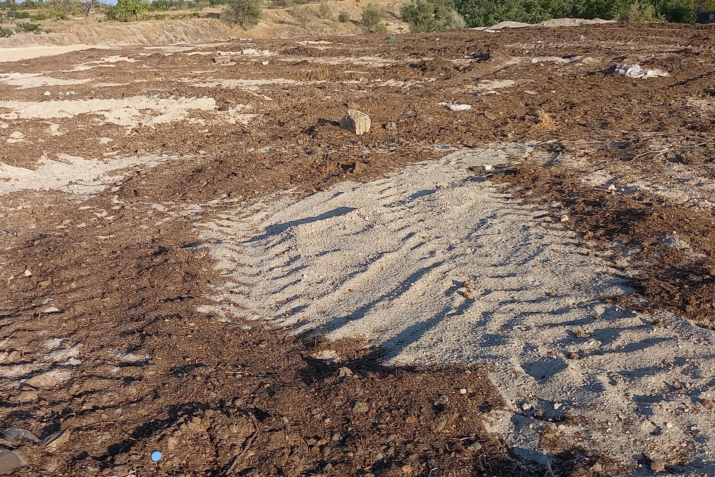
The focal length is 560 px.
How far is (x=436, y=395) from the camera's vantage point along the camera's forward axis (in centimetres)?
354

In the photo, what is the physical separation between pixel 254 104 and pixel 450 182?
5399 millimetres

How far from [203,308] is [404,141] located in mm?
4845

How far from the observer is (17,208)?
280 inches

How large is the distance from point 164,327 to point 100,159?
218 inches

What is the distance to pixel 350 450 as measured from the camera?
3.15 meters

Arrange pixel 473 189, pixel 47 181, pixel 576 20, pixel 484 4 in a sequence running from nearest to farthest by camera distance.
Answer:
pixel 473 189
pixel 47 181
pixel 576 20
pixel 484 4

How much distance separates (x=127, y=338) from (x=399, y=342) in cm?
212

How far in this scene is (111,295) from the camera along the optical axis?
5.05 metres

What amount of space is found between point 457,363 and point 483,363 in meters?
0.17

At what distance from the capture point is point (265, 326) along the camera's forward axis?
15.1 ft

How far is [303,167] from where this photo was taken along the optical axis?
26.2 feet

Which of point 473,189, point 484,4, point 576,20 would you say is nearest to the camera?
point 473,189

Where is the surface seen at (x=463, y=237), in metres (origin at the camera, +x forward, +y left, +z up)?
(5.67, -1.08, 0.01)

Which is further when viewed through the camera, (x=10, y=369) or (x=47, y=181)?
(x=47, y=181)

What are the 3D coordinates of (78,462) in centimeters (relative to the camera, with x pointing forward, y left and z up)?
(304, 153, -122)

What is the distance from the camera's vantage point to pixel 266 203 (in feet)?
23.1

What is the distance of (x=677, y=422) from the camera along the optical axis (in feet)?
10.5

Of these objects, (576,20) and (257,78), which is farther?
(576,20)

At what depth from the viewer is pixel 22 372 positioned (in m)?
3.97

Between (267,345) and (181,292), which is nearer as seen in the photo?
(267,345)

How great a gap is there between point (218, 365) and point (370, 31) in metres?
28.9

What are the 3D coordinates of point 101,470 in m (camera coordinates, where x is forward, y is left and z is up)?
(2.98, 1.38, -1.25)
